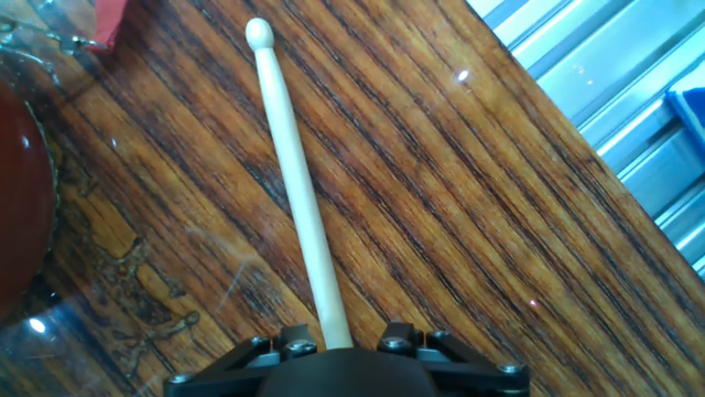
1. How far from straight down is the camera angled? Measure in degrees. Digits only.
6
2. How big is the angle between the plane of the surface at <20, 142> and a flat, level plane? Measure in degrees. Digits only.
90
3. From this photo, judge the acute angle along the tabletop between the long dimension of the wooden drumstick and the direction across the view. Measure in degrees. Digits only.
76
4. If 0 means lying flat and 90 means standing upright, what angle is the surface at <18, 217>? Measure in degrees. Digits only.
86
